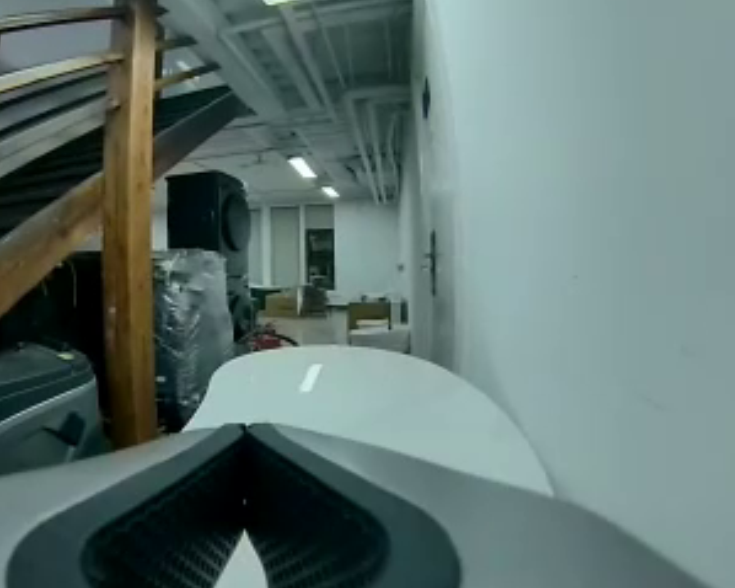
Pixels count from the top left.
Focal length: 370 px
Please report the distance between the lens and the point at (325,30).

Approx. 175.0 cm

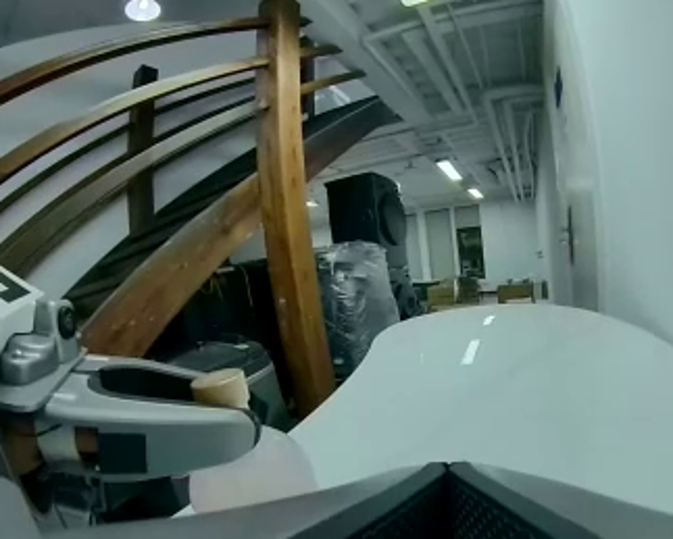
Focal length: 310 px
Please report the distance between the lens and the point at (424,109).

Approx. 269.4 cm

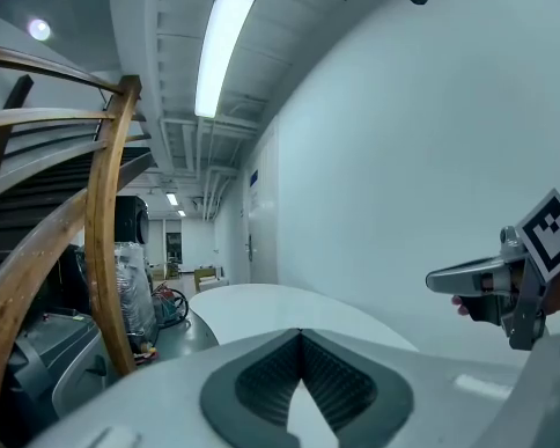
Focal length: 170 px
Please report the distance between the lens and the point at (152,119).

Approx. 149.4 cm

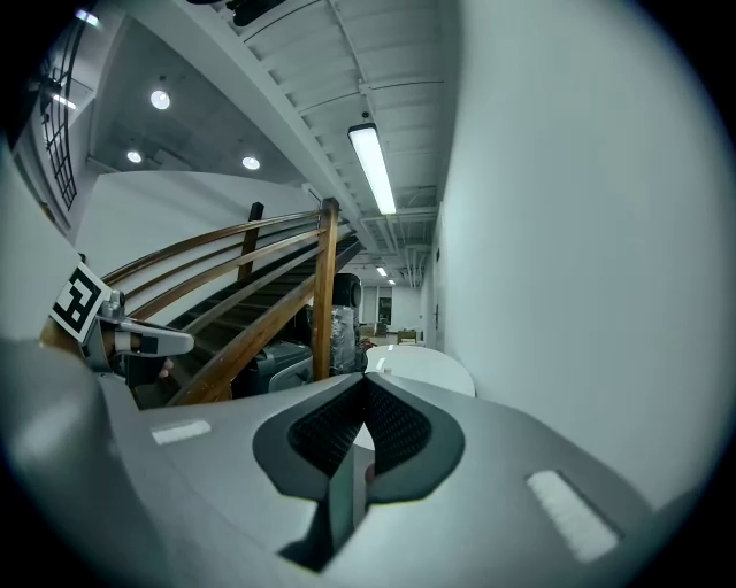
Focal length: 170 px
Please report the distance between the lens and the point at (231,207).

Approx. 199.1 cm

